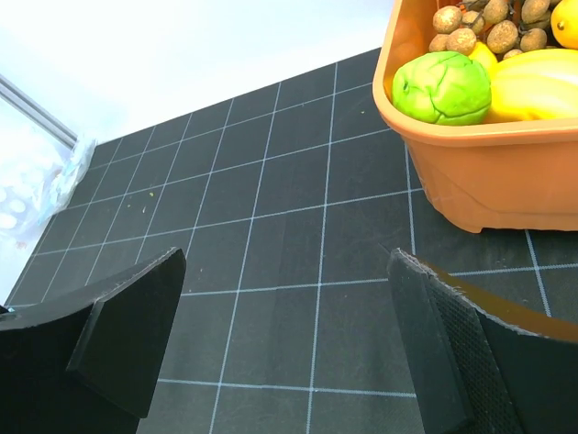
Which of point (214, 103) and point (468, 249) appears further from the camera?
point (214, 103)

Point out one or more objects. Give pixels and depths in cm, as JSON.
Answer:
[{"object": "lime-green fruit", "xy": [442, 88], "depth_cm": 24.4}, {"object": "orange bin", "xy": [473, 181], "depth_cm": 26.6}]

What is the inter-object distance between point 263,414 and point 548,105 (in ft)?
1.169

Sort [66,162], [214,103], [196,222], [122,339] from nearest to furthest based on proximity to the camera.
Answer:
[122,339] < [196,222] < [214,103] < [66,162]

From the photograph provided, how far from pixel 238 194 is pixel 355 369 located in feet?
1.003

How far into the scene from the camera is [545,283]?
30.3 cm

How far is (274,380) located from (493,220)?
10.21 inches

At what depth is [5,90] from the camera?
30.24 inches

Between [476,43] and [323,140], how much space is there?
0.227 meters

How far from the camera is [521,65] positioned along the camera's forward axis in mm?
279

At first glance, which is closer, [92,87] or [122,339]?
[122,339]

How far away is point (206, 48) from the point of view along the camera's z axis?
2.092 feet

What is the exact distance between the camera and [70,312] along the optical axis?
3.11 inches

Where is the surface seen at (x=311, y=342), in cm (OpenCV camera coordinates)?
(2.3, 13.0, 37.0)

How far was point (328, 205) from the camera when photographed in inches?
17.87

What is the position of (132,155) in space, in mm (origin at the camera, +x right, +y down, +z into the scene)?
(-332, -130, 762)

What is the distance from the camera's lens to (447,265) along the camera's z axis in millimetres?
348

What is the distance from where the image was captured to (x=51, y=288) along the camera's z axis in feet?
2.074
